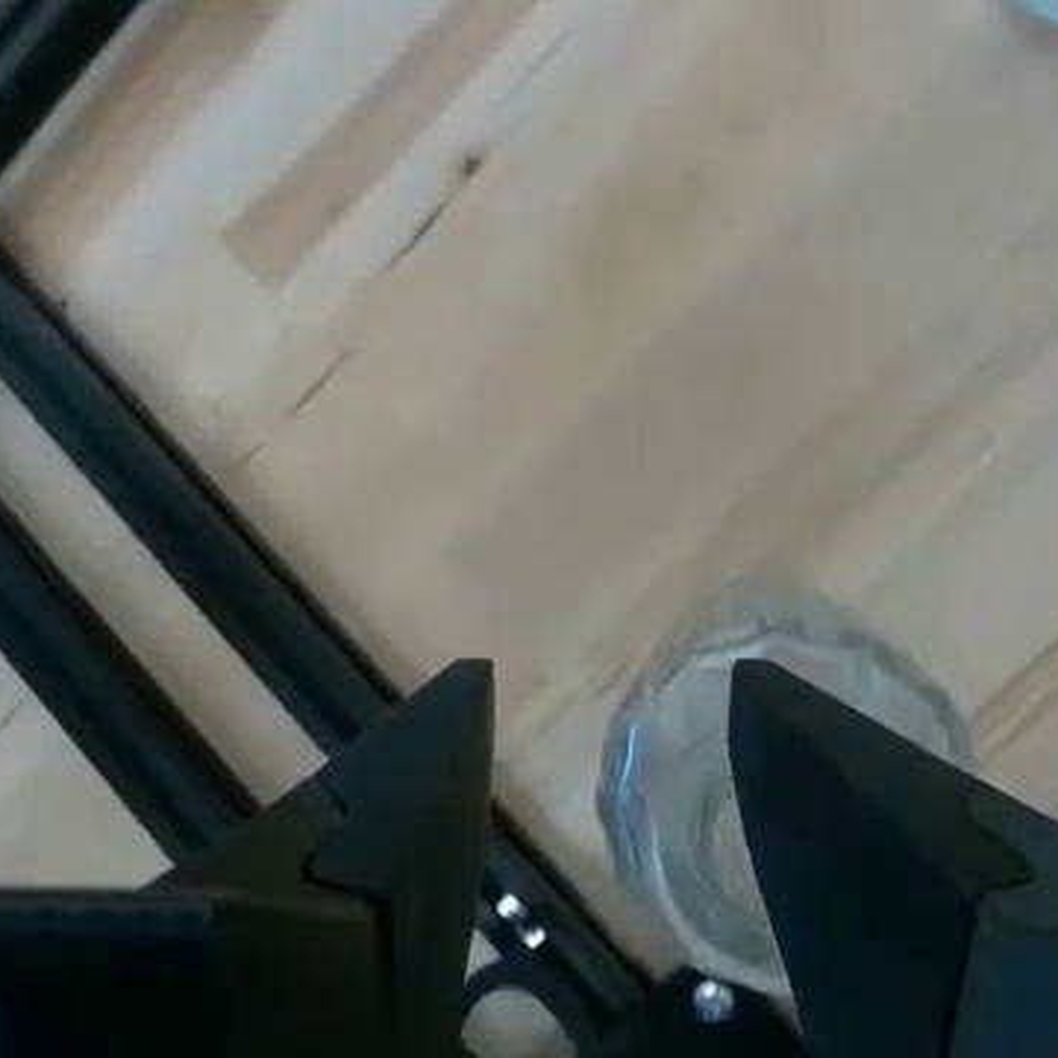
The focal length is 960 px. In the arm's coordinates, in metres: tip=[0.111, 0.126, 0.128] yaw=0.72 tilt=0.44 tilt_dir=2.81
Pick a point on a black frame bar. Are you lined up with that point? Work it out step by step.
Black frame bar: pixel (24, 57)
Going straight down, the gripper lands at: (706, 626)
Gap right in the image ≈ -0.199 m
Gap up in the image ≈ 0.169 m
Image right, in the arm's axes = (cos(yaw), sin(yaw)) = (cos(0.72), sin(0.72)) = (0.752, 0.659)
Image up, in the arm's axes = (-sin(yaw), cos(yaw)) = (-0.659, 0.752)
Move = gap right × image right + gap up × image up = -0.199 × (0.752, 0.659) + 0.169 × (-0.659, 0.752) = (-0.261, -0.004) m
Target = tip + move = (0.111, 0.126) + (-0.261, -0.004) = (-0.150, 0.122) m
Distance to move = √((-0.261)² + (-0.004)²) = 0.261 m
Lined up (within 0.02 m)? 0.261 ≥ 0.02, so no
